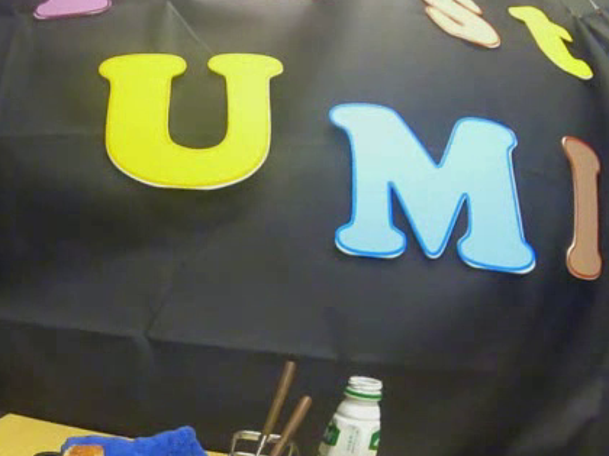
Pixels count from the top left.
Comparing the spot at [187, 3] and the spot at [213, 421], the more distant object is the spot at [187, 3].
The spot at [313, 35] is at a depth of 86.5 centimetres.
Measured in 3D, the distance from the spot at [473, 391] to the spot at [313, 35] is 75.2 centimetres.
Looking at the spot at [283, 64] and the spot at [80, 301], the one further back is the spot at [283, 64].
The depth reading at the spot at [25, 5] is 83.2 centimetres.
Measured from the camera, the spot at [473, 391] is 74.1 centimetres away.
